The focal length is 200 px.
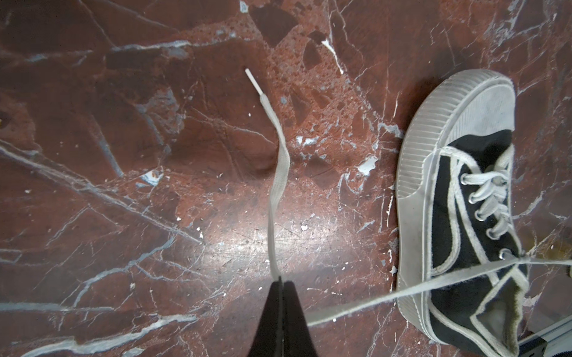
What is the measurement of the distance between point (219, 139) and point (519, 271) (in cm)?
25.3

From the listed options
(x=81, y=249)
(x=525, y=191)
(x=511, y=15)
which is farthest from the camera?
(x=525, y=191)

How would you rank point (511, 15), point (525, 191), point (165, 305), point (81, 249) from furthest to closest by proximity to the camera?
point (525, 191) → point (511, 15) → point (165, 305) → point (81, 249)

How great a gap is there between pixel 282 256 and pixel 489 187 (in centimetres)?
18.0

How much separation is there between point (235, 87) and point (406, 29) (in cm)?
14.8

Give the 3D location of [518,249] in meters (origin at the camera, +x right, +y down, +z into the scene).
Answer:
(0.177, 0.051, 0.159)

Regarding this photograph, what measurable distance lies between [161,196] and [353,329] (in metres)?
0.24

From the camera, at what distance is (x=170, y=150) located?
0.14 meters

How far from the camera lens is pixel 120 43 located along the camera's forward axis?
0.383 ft

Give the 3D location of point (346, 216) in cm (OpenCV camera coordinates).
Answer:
(5.7, 3.4, 19.6)

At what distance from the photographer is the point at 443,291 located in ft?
0.60

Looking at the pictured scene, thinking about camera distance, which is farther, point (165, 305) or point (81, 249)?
point (165, 305)

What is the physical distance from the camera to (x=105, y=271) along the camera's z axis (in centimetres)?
14.3

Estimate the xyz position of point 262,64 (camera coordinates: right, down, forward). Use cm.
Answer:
(-1.6, -7.4, 14.2)

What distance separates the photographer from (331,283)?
0.21 m

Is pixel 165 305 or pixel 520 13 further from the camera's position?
pixel 520 13

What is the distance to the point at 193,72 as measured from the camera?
0.430 ft

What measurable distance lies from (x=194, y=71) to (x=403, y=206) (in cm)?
20.3

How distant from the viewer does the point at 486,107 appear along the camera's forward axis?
16.4 centimetres

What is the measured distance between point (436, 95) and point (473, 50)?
0.07 m

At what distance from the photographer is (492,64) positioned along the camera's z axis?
206 millimetres

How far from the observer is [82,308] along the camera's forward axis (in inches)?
5.68

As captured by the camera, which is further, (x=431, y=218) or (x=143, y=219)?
(x=431, y=218)
